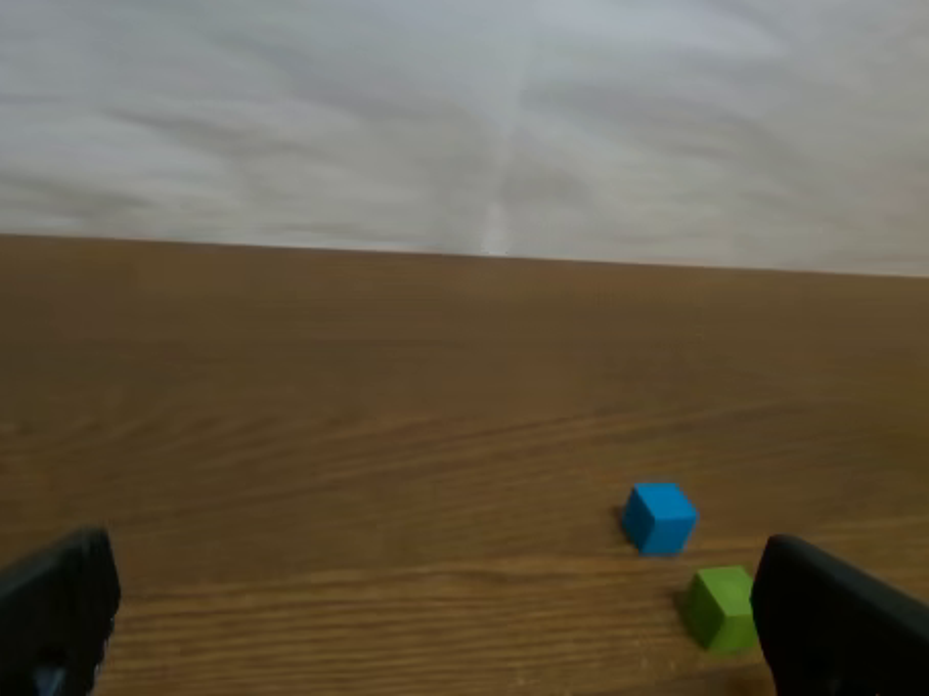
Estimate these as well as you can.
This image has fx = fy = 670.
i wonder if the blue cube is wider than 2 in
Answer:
No.
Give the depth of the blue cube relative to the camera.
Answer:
13.6 in.
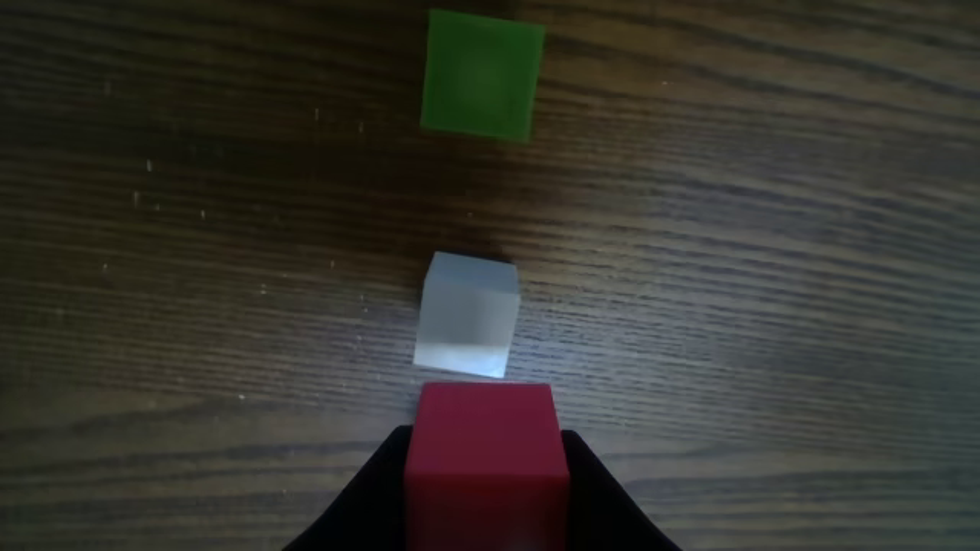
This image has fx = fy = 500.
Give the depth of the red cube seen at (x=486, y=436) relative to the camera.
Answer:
3.3 in.
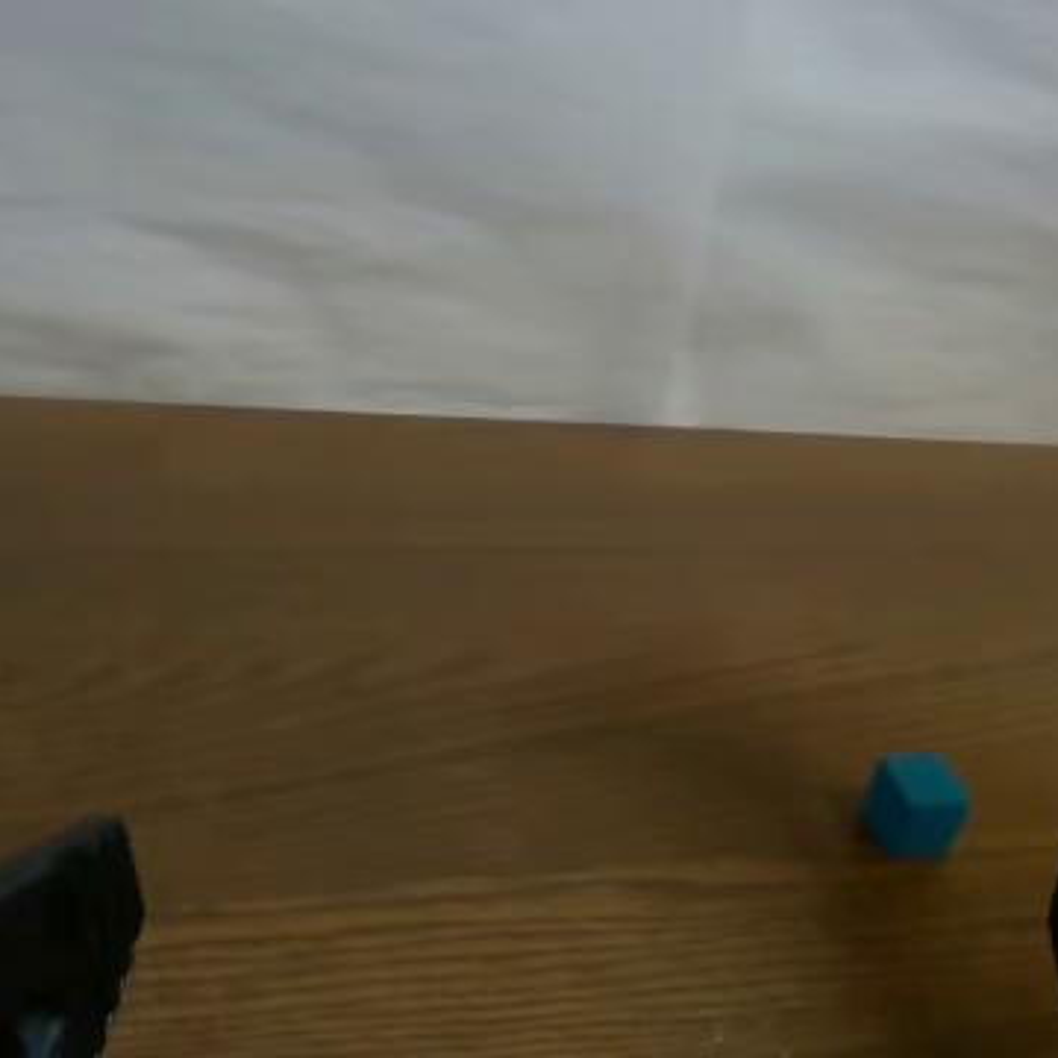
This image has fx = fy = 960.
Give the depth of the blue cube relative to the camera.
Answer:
13.6 in.
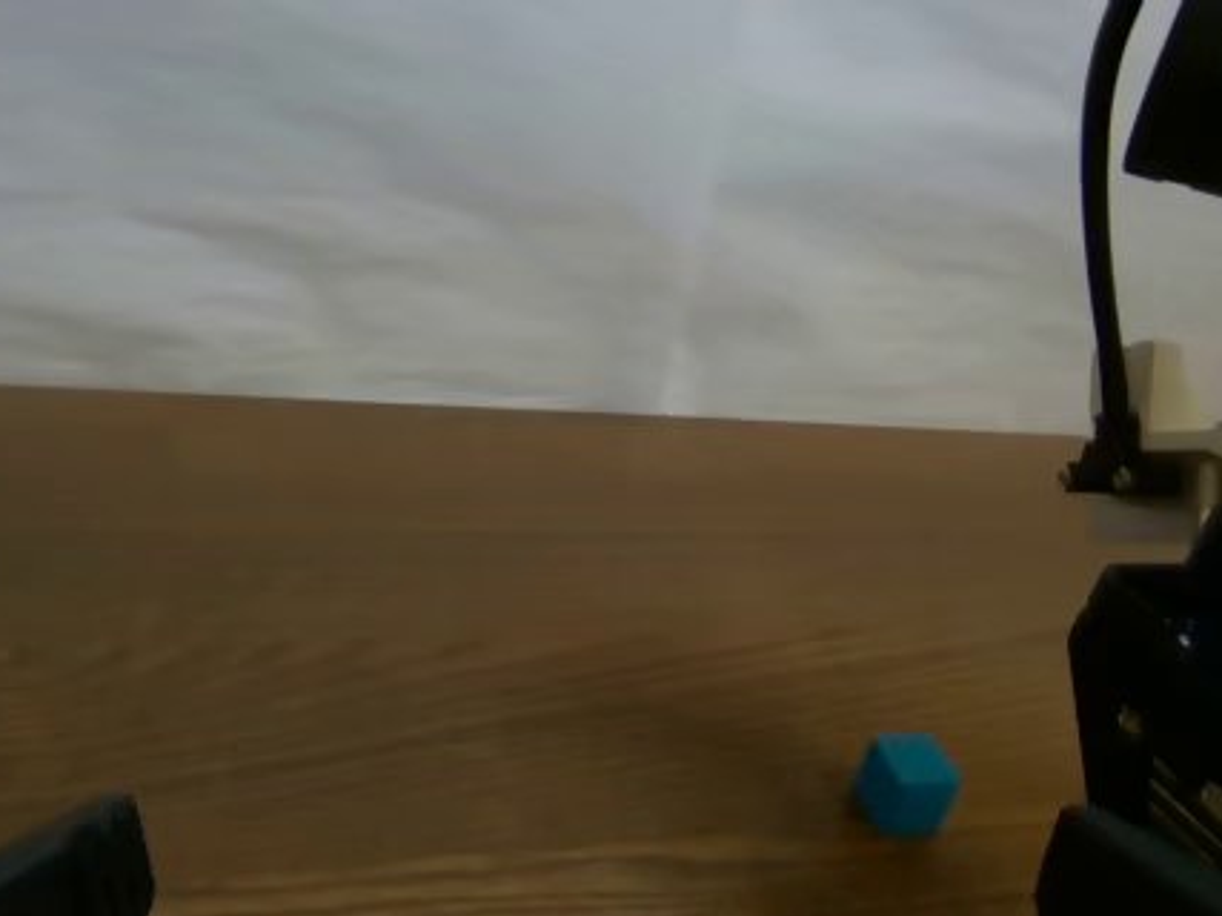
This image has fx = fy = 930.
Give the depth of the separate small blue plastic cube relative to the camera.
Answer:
13.6 in.
